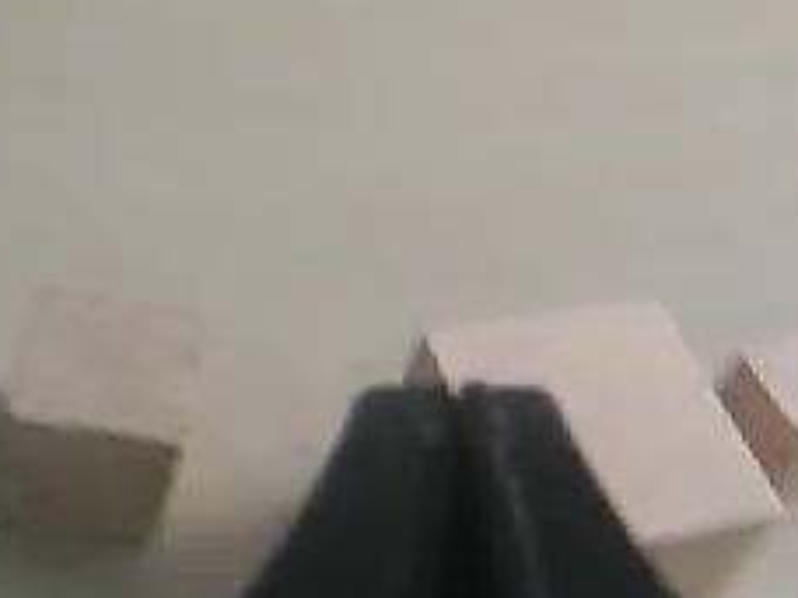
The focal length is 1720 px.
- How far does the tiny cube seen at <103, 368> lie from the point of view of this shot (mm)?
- 482 mm
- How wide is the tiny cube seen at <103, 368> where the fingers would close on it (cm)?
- 4.8 cm
